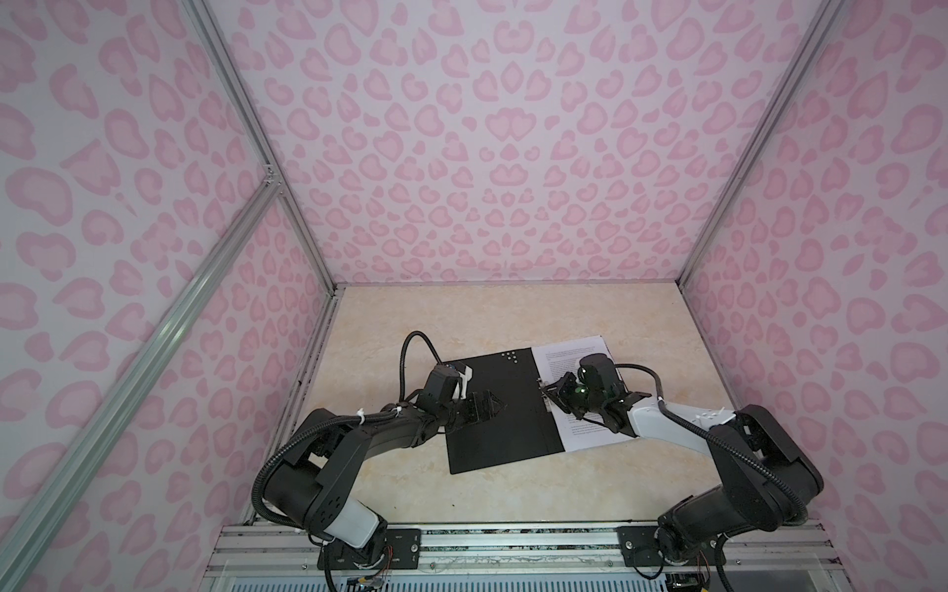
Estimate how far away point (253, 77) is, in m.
0.800
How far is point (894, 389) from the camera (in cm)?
63.7
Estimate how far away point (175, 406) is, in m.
0.677
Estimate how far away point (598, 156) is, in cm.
95.0
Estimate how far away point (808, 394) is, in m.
0.810
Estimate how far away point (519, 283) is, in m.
1.254
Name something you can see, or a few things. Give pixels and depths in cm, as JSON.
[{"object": "aluminium base rail", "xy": [245, 552], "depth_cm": 76.3}, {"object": "diagonal aluminium frame bar", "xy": [122, 386], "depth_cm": 55.1}]
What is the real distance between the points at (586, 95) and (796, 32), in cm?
41.9
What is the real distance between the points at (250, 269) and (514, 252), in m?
0.724
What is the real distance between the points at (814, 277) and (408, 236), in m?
1.009
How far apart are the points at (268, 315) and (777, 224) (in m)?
1.276
